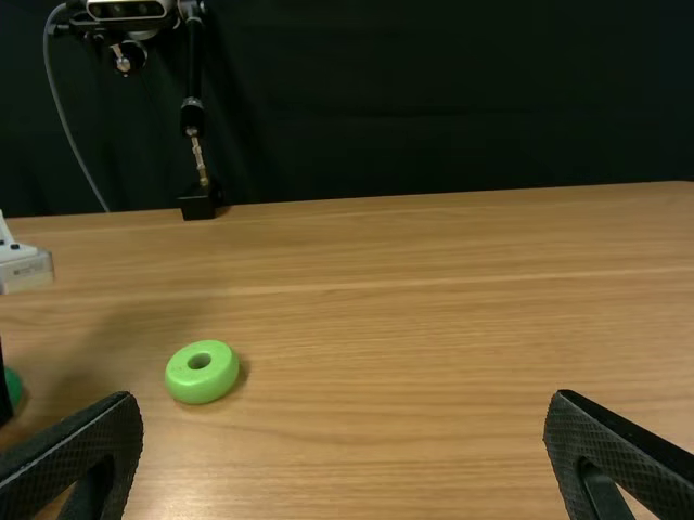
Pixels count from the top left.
[request] Which one is more distant from the lens: pixel 106,403 or pixel 461,308?
[reply] pixel 461,308
[request] How far would I have to move to get from pixel 29,323 to pixel 596,102 in a straight line? A rough figure will do. Write numbers in words.
[reply] thirty-one inches
[request] When you look at this picture and think about how far things are from the camera, which would you say is nearer, pixel 651,87 or pixel 131,179?
[reply] pixel 651,87
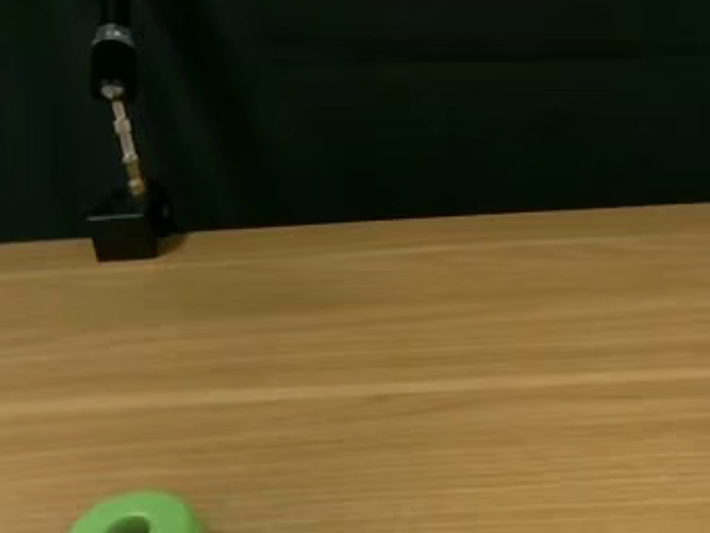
[request] Which one is more distant from the lens: pixel 282,250 or pixel 494,165?
[reply] pixel 494,165
[request] How far would I have to move to get from pixel 57,123 to pixel 282,250 in a straight line? A rough figure will do. Write numbers in words.
[reply] eleven inches
[request] When you look at this picture and think about how far things are from the camera, which would you say is nearer, pixel 57,123 or pixel 190,332?
[reply] pixel 190,332
